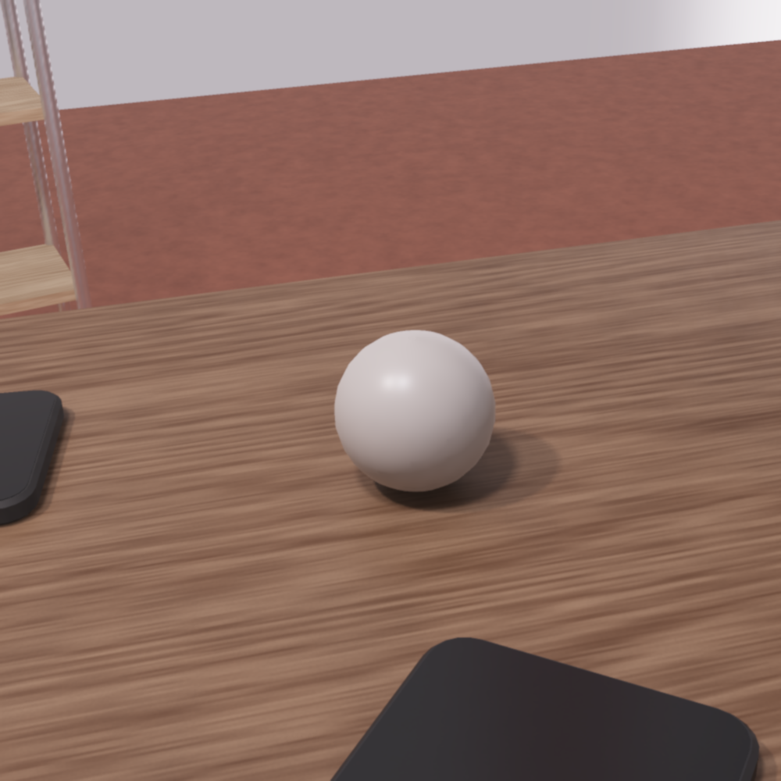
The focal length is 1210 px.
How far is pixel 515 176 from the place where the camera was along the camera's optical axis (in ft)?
11.90

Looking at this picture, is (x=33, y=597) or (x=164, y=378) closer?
(x=33, y=597)

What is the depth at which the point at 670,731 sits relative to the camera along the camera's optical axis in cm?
25.7

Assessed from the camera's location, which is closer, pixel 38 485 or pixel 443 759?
pixel 443 759

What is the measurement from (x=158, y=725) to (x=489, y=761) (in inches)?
3.06

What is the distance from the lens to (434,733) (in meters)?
0.26

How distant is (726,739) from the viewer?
25.4 cm

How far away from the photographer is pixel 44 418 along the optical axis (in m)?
0.39

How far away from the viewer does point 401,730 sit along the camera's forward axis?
0.26 metres

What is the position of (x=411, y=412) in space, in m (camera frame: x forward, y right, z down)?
(0.332, 0.006, 0.006)

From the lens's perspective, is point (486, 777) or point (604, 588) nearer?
point (486, 777)

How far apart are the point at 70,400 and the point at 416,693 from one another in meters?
0.20

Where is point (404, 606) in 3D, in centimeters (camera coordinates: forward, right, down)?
(31.2, 0.4, 5.6)

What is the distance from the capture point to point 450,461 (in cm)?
33.9

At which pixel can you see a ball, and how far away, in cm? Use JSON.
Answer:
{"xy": [415, 411], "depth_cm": 33.2}

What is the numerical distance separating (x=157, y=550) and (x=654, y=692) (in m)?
0.14

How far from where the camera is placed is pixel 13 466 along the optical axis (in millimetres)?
367

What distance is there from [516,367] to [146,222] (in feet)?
10.16
